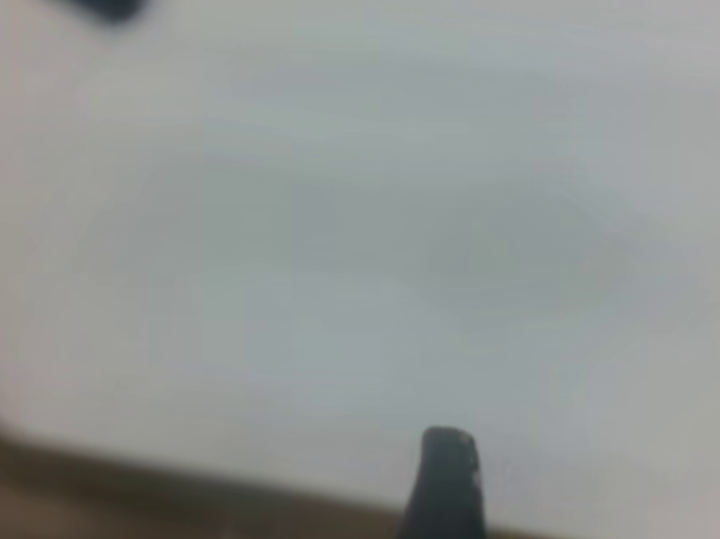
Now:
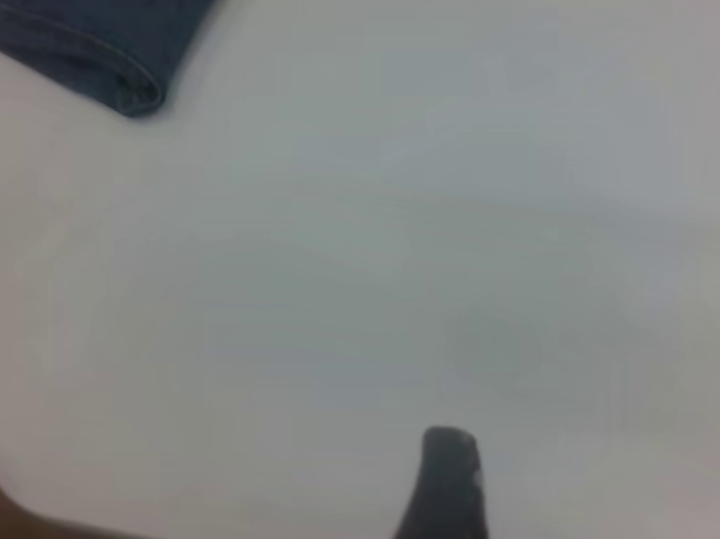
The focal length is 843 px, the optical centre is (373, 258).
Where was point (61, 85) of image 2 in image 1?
out of view
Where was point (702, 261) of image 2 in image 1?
[681, 177]
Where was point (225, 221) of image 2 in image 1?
[213, 137]
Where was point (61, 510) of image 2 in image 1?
[66, 419]
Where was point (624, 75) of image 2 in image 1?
out of view
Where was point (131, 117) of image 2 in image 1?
[113, 27]
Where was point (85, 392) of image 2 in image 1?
[82, 307]
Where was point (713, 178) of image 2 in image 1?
[697, 93]
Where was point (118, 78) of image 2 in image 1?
out of view
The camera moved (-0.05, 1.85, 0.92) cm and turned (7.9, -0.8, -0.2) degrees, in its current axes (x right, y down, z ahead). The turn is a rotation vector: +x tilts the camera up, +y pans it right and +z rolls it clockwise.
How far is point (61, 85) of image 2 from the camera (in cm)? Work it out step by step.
In image 1: out of view, so can't triangulate
Estimated depth ~ 51.4 cm
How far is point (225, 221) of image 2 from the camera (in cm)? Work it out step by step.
In image 1: (213, 137)
Lens distortion: small
Corrected for the turn = (213, 137) rotated by (-7.9, 0.8, 0.2) degrees = (227, 254)
Parallax in y = 254 - 221 = 33 px
Pixels from centre = 254 - 258 = -4 px
Depth = (focal length * move down - pixels from centre * move ahead) / parallax = (843 * 1.85 - (-4) * 0.92) / 33 = (1559.55 - (-3.68)) / 33 = 1563.23 / 33 = 47.4 cm
